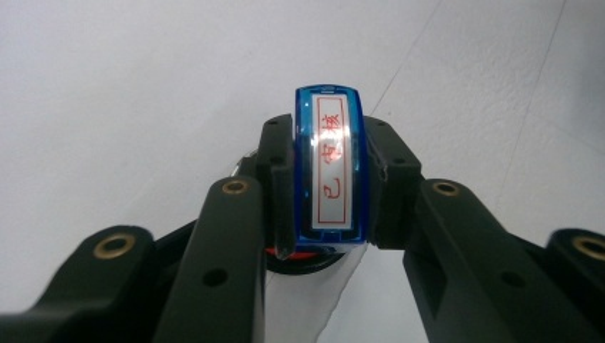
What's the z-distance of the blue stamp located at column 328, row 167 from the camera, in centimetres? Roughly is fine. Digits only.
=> 8
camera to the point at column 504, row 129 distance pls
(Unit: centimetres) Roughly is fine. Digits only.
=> 20
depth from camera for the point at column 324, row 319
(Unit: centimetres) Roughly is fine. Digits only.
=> 14
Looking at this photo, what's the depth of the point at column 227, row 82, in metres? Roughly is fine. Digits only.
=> 0.18
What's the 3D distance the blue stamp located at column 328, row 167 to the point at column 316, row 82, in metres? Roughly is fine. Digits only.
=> 0.13
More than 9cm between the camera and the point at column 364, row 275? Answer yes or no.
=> yes
